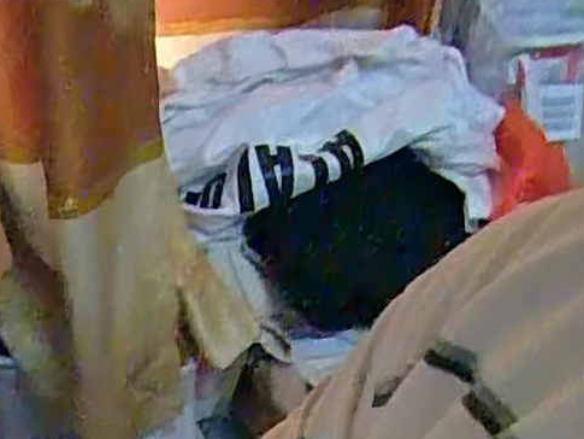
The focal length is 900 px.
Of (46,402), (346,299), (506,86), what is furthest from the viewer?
(506,86)

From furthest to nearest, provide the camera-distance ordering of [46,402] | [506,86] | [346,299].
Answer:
[506,86] → [346,299] → [46,402]

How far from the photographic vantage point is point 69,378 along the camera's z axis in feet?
2.447

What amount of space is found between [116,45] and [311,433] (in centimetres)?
42.9

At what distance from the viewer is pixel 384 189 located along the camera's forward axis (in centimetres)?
81.5

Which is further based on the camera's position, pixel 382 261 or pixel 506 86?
pixel 506 86

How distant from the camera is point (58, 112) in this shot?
0.768 metres

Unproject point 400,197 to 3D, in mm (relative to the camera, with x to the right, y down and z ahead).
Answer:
(95, -19, 821)

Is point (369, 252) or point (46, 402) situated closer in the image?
point (46, 402)

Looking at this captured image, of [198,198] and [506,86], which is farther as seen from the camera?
[506,86]

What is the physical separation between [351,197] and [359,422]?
52.1cm

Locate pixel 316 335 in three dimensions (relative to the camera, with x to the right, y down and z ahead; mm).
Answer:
(21, 105, 812)

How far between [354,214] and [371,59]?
0.146 m

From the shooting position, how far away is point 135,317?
0.760 metres

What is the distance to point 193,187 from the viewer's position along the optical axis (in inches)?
32.36

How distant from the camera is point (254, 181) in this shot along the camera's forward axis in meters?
0.775

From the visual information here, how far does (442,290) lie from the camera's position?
0.904 feet

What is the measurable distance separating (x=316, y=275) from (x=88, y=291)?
0.204 m

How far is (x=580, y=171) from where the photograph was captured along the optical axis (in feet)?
3.413

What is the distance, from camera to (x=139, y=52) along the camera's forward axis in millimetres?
709

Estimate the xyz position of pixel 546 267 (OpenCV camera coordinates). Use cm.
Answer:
(6.5, 1.3, 24.3)

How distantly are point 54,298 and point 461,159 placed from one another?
387mm

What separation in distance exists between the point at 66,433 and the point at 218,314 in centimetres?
16.8
